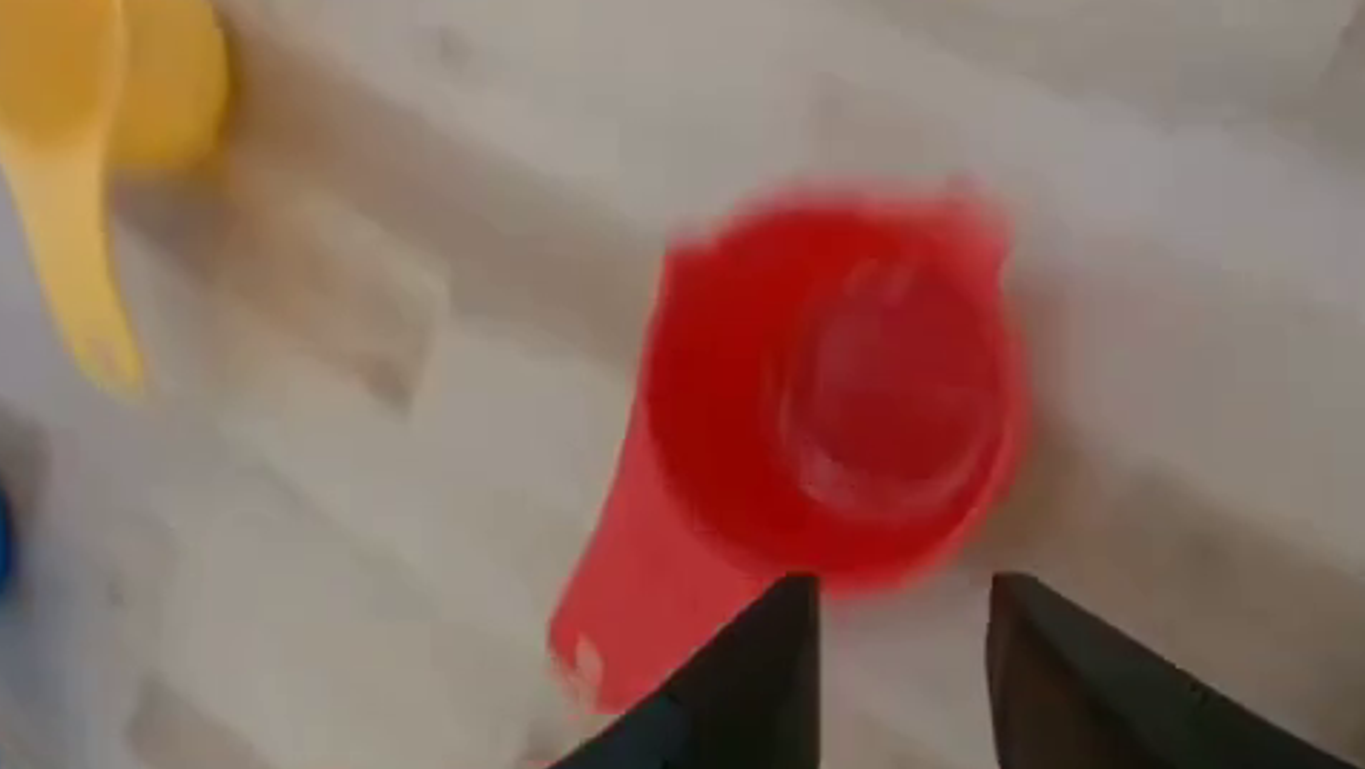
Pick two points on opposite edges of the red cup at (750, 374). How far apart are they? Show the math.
Physical size: about 7.6 cm
Endpoints: (691, 245), (850, 592)
Size in the image = sqrt((850 - 691)^2 + (592 - 245)^2) = 382 px
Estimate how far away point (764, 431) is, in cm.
22.1
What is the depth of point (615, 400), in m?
0.254
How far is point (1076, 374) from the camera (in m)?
0.209
